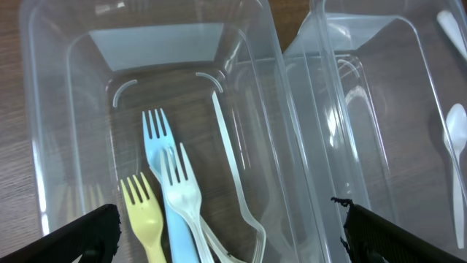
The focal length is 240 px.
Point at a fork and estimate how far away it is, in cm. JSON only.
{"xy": [144, 215], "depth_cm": 19.1}
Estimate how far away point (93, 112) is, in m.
0.200
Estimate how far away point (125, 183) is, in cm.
20.1
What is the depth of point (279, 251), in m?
0.223
